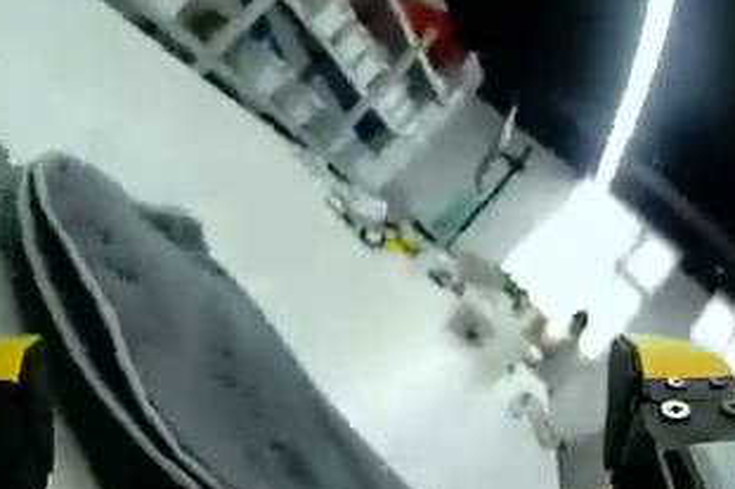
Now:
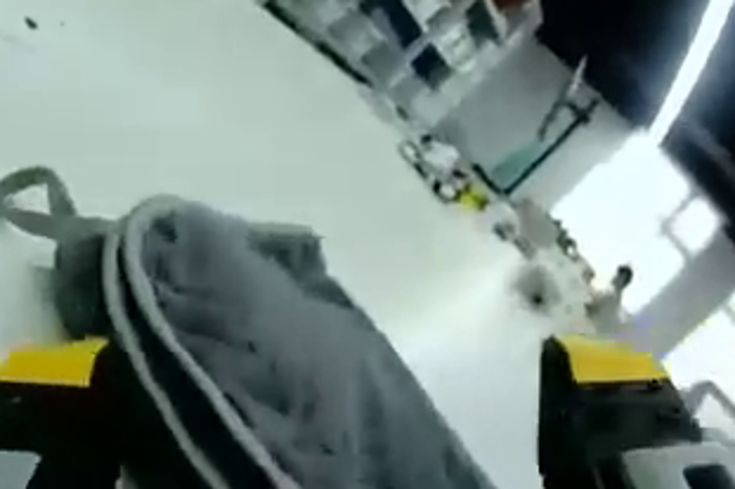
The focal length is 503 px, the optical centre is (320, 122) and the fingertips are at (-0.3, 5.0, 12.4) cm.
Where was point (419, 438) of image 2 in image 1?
[288, 388]
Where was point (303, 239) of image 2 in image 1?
[185, 220]
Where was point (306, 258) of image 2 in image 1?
[187, 235]
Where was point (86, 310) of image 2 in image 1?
[11, 258]
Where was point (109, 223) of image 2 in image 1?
[25, 165]
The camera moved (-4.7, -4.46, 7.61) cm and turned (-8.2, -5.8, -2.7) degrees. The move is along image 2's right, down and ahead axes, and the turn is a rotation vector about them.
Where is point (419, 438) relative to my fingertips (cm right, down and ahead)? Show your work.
Match in image 1: (288, 388)
Lens distortion: too large to triangulate
Depth ≈ 19.6 cm
Right of the camera ≈ 4.6 cm
Down from the camera ≈ 14.6 cm
Offset = (right, down, depth) - fingertips = (4.6, 14.6, 19.6) - (-0.3, 5.0, 12.4) = (4.9, 9.6, 7.2) cm
Is that point where the fingertips would close? no
